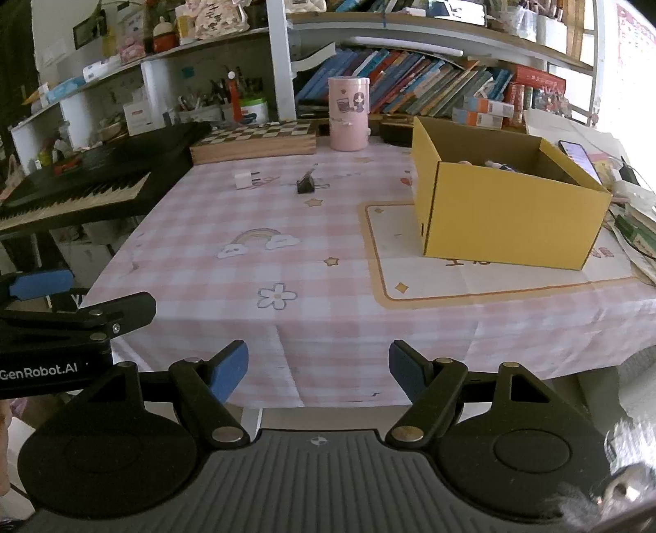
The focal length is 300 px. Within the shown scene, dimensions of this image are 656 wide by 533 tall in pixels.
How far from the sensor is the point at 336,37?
0.73 meters

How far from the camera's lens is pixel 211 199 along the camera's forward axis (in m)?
0.49

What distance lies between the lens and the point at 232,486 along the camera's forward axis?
4.2cm

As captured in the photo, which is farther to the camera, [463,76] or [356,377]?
[463,76]

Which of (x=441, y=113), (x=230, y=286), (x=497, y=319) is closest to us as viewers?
(x=497, y=319)

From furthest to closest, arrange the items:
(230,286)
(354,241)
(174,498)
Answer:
(354,241)
(230,286)
(174,498)

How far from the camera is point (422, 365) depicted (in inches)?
3.74

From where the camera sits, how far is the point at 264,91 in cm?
86.1

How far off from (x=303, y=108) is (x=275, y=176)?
1.032 ft

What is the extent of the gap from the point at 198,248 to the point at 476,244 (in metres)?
0.34

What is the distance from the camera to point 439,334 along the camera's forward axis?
0.28m

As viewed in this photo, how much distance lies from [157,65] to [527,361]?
113.4 cm

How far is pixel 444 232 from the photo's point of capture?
0.31 metres

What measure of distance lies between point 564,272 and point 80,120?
140.7cm

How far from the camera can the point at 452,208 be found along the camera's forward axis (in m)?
0.29

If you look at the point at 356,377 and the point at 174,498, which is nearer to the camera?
the point at 174,498

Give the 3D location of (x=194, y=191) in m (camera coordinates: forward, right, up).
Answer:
(0.528, -0.227, 0.151)

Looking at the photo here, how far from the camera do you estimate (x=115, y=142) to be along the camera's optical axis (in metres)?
0.74

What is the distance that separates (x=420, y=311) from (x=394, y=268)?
66 millimetres

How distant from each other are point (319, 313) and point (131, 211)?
1.580 ft

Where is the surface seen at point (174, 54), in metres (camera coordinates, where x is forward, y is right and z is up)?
(0.697, -0.439, 0.676)

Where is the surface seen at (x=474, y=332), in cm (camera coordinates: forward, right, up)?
(27.7, 16.0, -6.1)

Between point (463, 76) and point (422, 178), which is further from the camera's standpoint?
point (463, 76)
